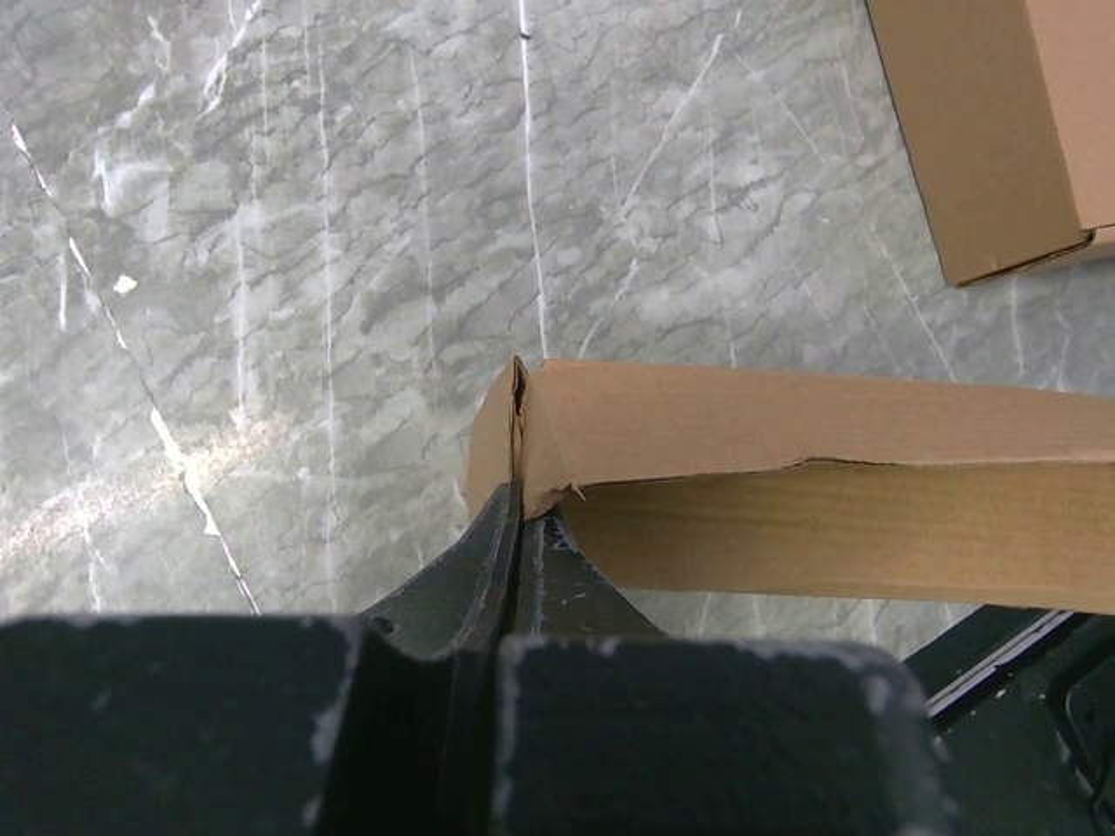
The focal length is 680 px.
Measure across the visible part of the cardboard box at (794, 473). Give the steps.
True span ~ 5.7 cm
Opposite edges: (788, 592), (800, 374)
Span in pixels = sqrt((800 - 788)**2 + (592 - 374)**2) = 218 px
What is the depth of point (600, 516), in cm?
17.0
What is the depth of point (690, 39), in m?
0.28
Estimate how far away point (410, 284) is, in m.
0.24
